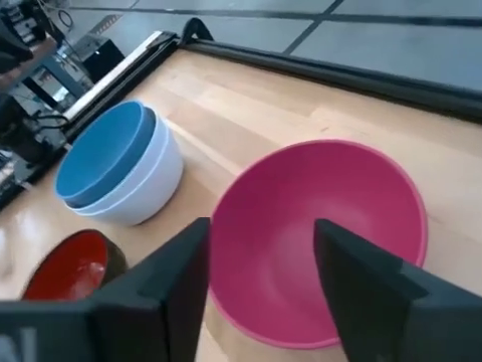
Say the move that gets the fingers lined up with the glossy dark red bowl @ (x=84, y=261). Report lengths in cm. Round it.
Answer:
18 cm to the left, 15 cm down
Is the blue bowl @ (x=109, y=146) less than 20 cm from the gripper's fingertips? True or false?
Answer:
false
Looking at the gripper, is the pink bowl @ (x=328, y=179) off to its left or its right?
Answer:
right
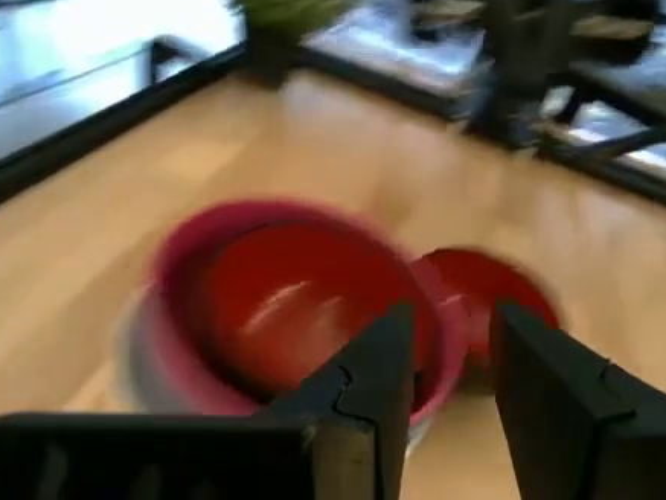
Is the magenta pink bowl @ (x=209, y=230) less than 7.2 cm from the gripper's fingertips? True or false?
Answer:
false
